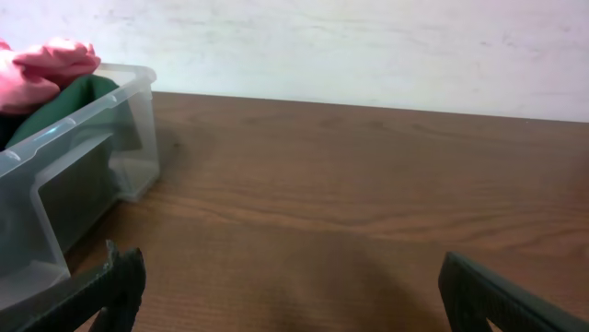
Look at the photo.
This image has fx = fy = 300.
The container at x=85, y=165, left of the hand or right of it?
left
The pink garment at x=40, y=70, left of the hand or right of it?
left
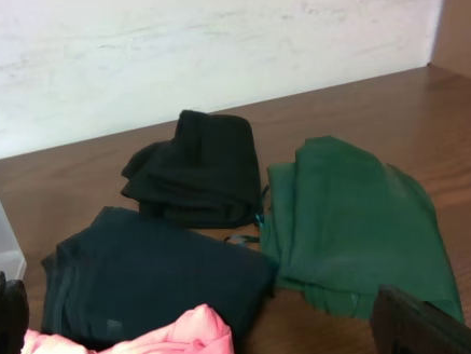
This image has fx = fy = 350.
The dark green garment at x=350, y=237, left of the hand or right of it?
right
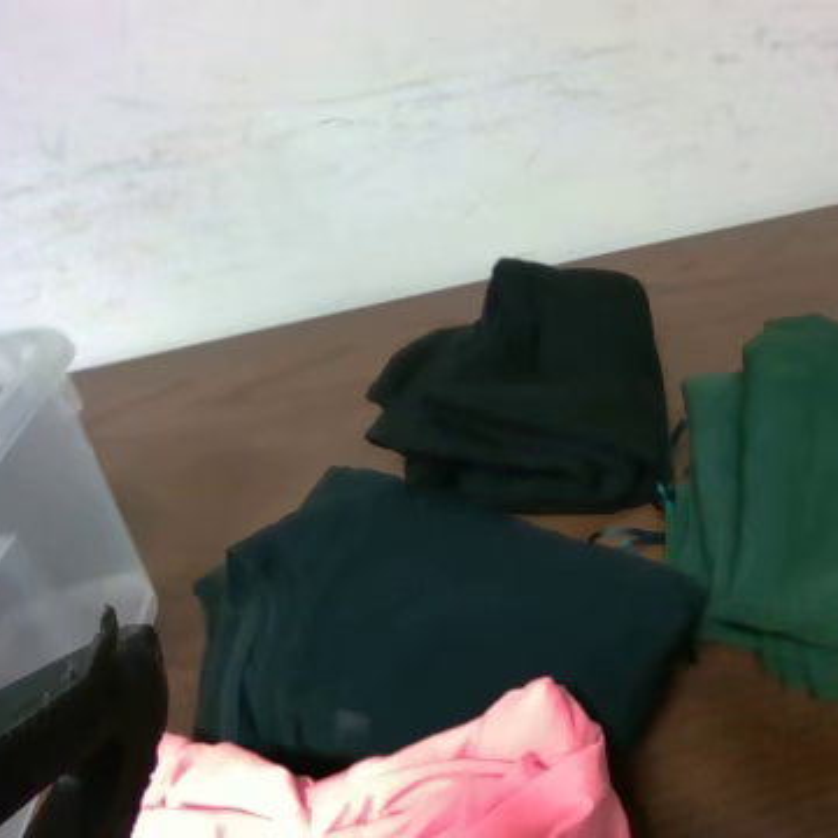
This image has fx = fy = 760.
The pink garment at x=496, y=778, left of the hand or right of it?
left
